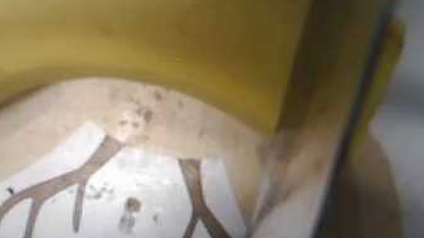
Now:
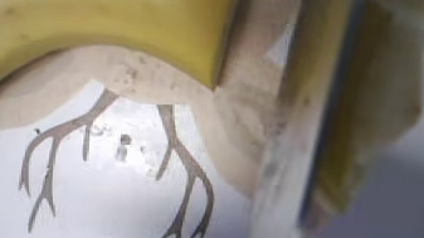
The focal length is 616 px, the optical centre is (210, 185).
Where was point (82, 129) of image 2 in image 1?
[73, 189]
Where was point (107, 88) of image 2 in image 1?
[109, 134]
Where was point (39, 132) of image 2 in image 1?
[13, 192]
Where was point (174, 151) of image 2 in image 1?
[200, 222]
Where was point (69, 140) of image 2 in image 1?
[55, 204]
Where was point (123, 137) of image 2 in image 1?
[130, 202]
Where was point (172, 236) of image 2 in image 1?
out of view
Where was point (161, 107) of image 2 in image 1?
[184, 162]
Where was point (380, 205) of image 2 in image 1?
out of view
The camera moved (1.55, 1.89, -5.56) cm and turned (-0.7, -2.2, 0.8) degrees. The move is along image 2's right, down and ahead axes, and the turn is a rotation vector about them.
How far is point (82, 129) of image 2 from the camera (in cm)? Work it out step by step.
Same point in image 1: (73, 189)
Lens distortion: small
With the camera's turn undone = (73, 189) rotated by (0.7, 2.2, -0.8) degrees = (98, 183)
Shift in y = 183 − 129 = 54 px
Pixels from centre = 183 − 185 = -2 px
Depth = (focal length × move down − pixels from centre × move ahead) ÷ shift = (616 × 1.89 − (-2) × (-5.56)) ÷ 54 = (1164.24 − 11.12) ÷ 54 = 1153.12 ÷ 54 = 21.4 cm
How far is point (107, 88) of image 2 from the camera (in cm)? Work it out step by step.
Same point in image 1: (109, 134)
Lens distortion: small
With the camera's turn undone = (109, 134) rotated by (0.7, 2.2, -0.8) degrees = (132, 128)
Shift in y = 128 − 88 = 40 px
Pixels from centre = 128 − 185 = -57 px
Depth = (focal length × move down − pixels from centre × move ahead) ÷ shift = (616 × 1.89 − (-57) × (-5.56)) ÷ 40 = (1164.24 − 316.92) ÷ 40 = 847.32 ÷ 40 = 21.2 cm
